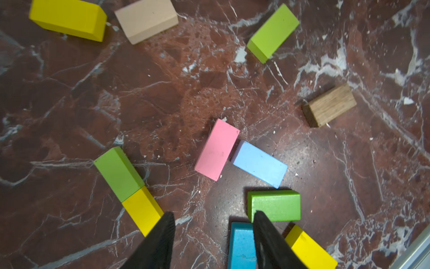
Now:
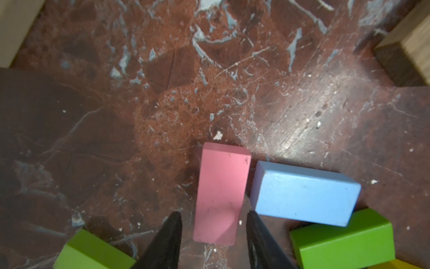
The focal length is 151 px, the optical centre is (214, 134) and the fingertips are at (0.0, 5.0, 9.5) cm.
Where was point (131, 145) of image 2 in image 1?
[177, 107]
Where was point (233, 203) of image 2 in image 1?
[223, 153]
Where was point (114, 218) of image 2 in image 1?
[144, 147]
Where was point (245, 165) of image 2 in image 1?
[235, 134]
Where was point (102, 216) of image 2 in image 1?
[138, 143]
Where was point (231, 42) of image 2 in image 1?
[243, 79]
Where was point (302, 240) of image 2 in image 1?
[253, 193]
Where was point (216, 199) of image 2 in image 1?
[215, 148]
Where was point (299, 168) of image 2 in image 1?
[261, 149]
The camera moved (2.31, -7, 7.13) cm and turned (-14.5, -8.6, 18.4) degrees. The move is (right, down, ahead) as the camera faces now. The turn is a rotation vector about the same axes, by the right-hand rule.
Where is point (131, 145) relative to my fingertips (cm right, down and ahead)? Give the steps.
Match in image 1: (177, 107)
Lens distortion: small, but non-square pixels can throw off triangulation
Estimated depth ≈ 10.2 cm
Right of the camera = (x − centre x) × depth ÷ focal length = (131 − 214) × 10.2 ÷ 151 = -5.6 cm
Down from the camera = (y − centre y) × depth ÷ focal length = (145 − 134) × 10.2 ÷ 151 = 0.7 cm
Offset = (right, down, depth) − fingertips = (-5.6, 0.7, 10.2) − (0.0, 5.0, 9.5) = (-5.6, -4.3, 0.7) cm
Would closing now pinch that exact spot? no
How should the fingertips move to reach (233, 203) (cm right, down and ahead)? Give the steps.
Match in image 1: (223, 153)
Lens distortion: small
With the camera's turn undone = (223, 153) rotated by (14.5, 8.6, -18.4) degrees = (245, 108)
Disparity in y = 108 − 203 = -95 px
Pixels from centre = 108 − 134 = -26 px
Depth = (focal length × move down − pixels from centre × move ahead) ÷ disparity = (151 × (-7) − (-26) × 7.13) ÷ (-95) = (-1057 − (-185.38)) ÷ (-95) = -871.62 ÷ (-95) = 9.2 cm
Right of the camera ≈ 1.2 cm
Down from the camera ≈ 4.0 cm
Offset = (right, down, depth) − fingertips = (1.2, 4.0, 9.2) − (0.0, 5.0, 9.5) = (1.2, -1.0, -0.3) cm
Would closing now pinch that exact spot? maybe
